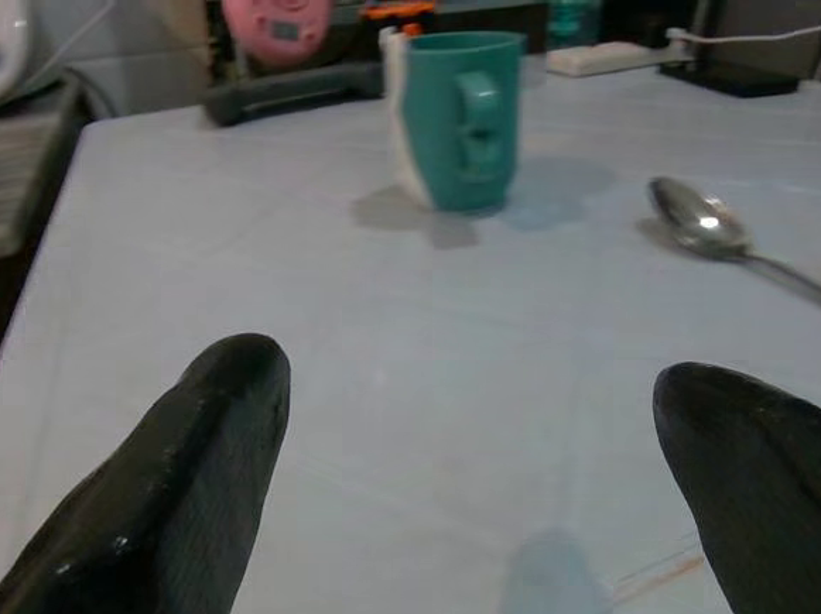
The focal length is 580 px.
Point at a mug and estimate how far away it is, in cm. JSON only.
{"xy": [461, 120], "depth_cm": 29.6}
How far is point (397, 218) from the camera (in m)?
0.353
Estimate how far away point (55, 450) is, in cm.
20.2
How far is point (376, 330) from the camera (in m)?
0.252
